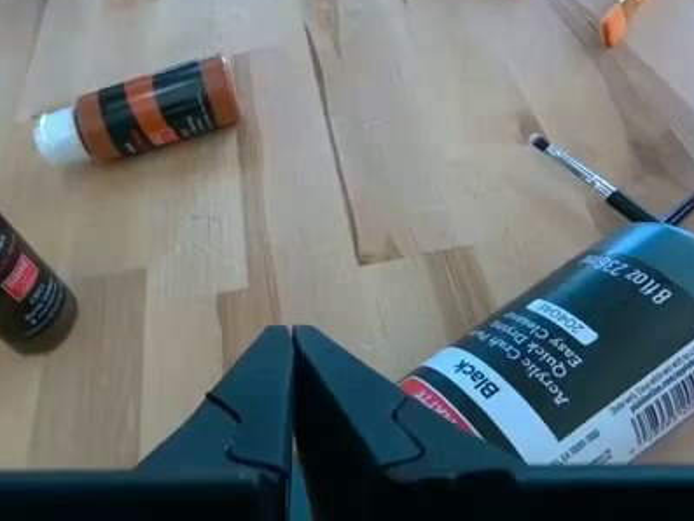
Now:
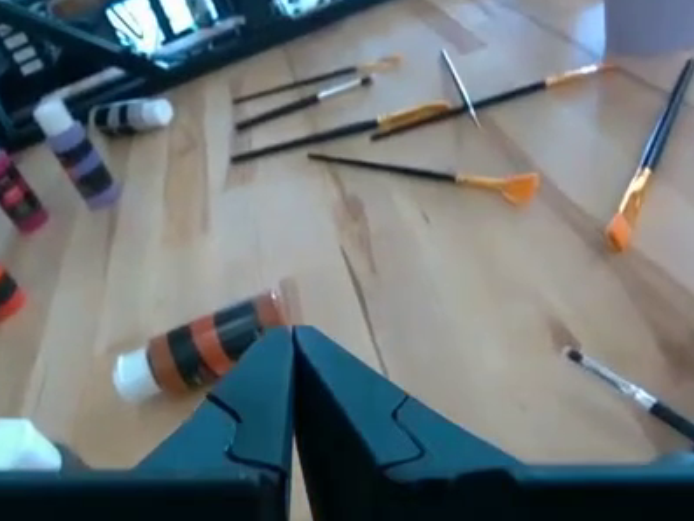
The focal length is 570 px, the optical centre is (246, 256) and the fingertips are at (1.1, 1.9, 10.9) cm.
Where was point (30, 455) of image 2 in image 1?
out of view
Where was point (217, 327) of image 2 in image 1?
[156, 89]
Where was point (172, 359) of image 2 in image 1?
[102, 121]
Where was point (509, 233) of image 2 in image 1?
[494, 20]
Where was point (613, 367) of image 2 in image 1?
[578, 157]
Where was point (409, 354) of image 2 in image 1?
[365, 140]
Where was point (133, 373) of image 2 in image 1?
[58, 133]
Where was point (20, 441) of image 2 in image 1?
out of view
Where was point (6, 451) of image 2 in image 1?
out of view
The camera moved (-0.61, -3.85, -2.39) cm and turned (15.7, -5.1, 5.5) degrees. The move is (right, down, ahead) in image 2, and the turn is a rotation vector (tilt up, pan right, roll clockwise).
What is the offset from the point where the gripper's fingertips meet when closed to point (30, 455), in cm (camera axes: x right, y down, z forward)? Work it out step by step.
Match in image 1: out of view, so can't triangulate
Depth ≈ 19.5 cm
Right of the camera = (x - centre x) * depth / focal length = (30 - 246) * 19.5 / 570 = -7.4 cm
Down from the camera = (y - centre y) * depth / focal length = (455 - 256) * 19.5 / 570 = 6.8 cm
Offset = (right, down, depth) - fingertips = (-7.4, 6.8, 19.5) - (1.1, 1.9, 10.9) = (-8.5, 4.9, 8.6) cm
Between the fingers? no
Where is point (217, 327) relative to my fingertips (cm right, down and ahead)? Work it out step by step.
Match in image 1: (156, 89)
Lens distortion: small
Corrected for the turn = (156, 89) rotated by (-15.7, 5.1, -5.5) degrees = (203, 257)
Parallax in y = 257 - 327 = -70 px
Pixels from centre = 257 - 256 = 1 px
Depth = (focal length * move down - pixels from centre * move ahead) / parallax = (570 * (-3.85) - 1 * (-2.39)) / (-70) = (-2194.5 - (-2.39)) / (-70) = -2192.11 / (-70) = 31.3 cm
Right of the camera = (x - centre x) * depth / focal length = (217 - 246) * 31.3 / 570 = -1.6 cm
Down from the camera = (y - centre y) * depth / focal length = (327 - 256) * 31.3 / 570 = 3.9 cm
Offset = (right, down, depth) - fingertips = (-1.6, 3.9, 31.3) - (1.1, 1.9, 10.9) = (-2.7, 2.0, 20.4) cm
Between the fingers? no
